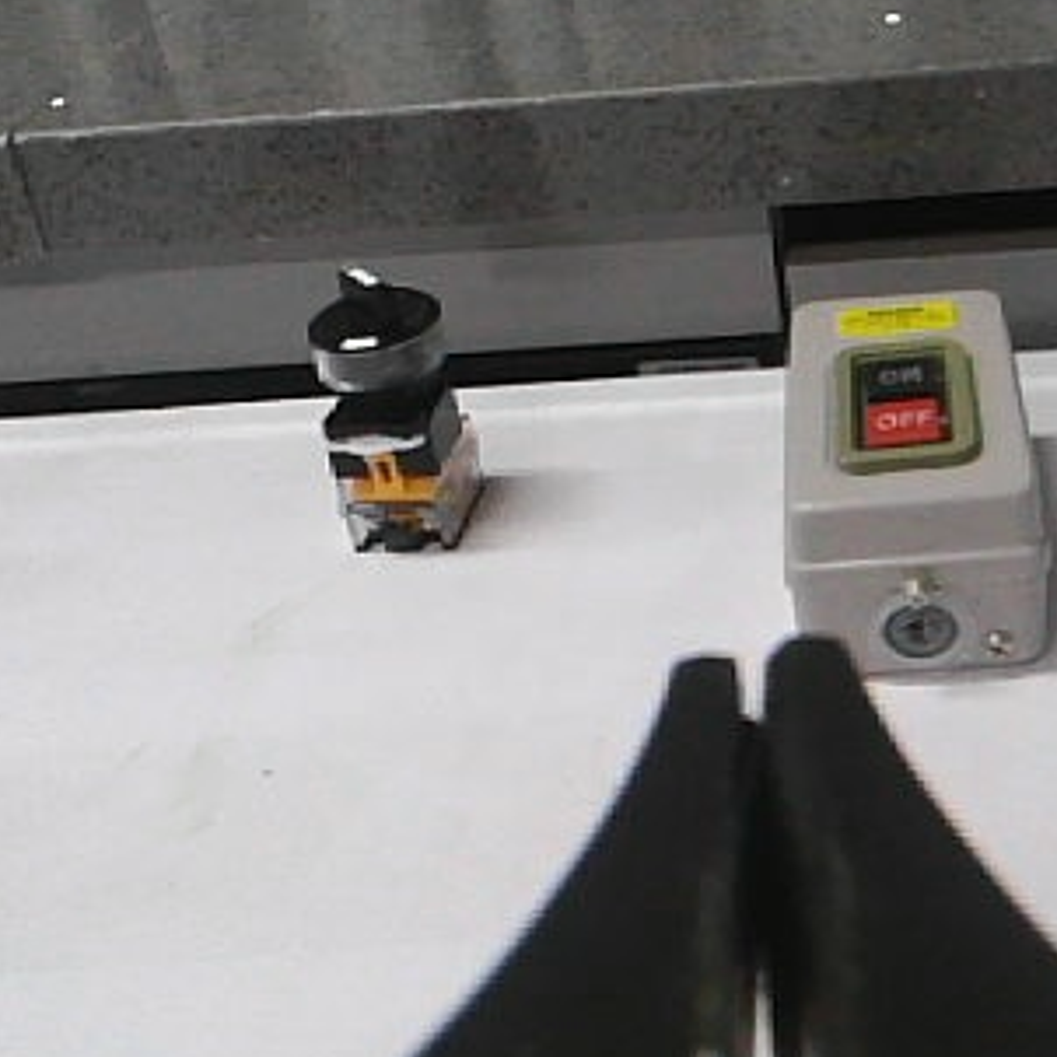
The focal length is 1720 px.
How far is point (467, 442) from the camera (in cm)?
47.7
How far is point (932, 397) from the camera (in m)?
0.405
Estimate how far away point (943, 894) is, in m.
0.081
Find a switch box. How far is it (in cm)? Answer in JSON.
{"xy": [915, 498], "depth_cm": 37.4}
